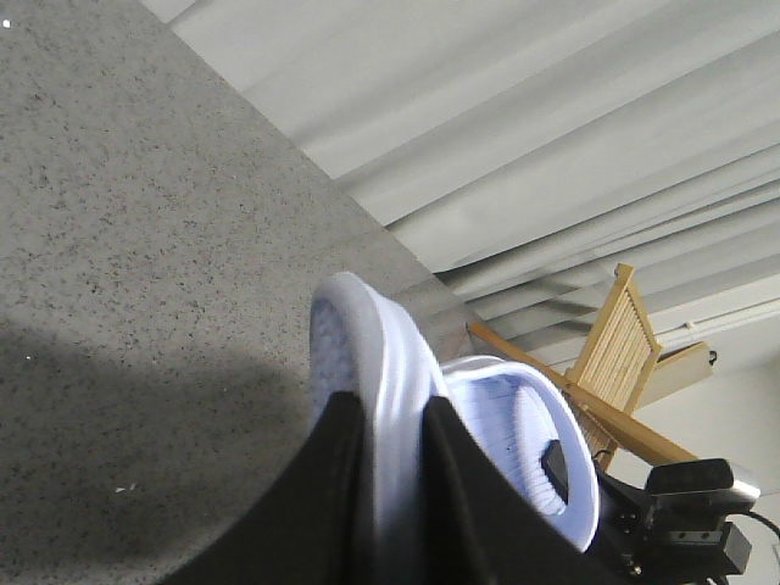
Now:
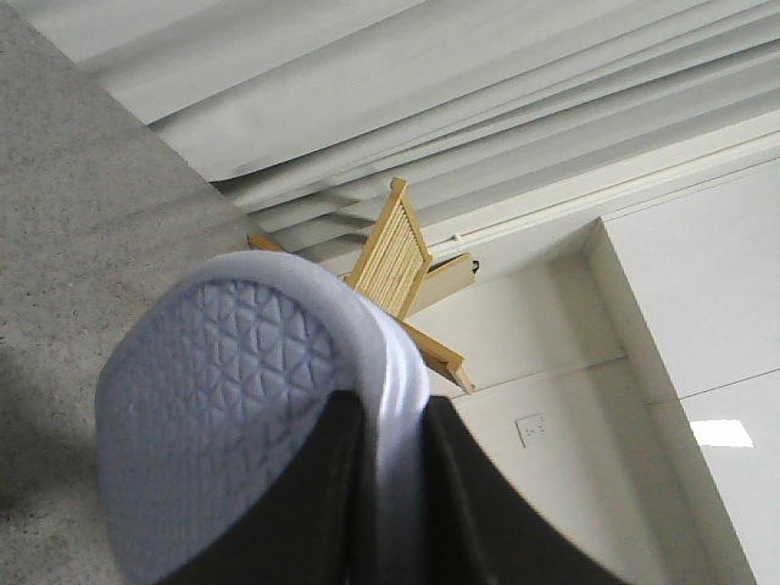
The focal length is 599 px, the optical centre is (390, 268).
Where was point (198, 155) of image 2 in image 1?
[425, 250]
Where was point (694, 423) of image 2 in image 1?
out of view
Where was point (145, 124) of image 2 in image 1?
[383, 226]
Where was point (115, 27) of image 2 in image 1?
[366, 148]
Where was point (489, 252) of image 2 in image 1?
[728, 342]
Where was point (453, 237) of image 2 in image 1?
[686, 324]
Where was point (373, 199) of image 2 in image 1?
[594, 285]
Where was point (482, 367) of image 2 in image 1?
hidden
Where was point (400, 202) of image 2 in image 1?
[626, 289]
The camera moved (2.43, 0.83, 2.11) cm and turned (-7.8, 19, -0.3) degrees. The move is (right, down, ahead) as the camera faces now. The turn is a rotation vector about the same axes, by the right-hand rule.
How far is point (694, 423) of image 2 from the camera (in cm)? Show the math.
Match in image 1: out of view, so can't triangulate
Estimated depth ≈ 146.6 cm
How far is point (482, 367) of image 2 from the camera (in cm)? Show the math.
Match in image 1: hidden, so can't triangulate
Estimated depth ≈ 195.7 cm
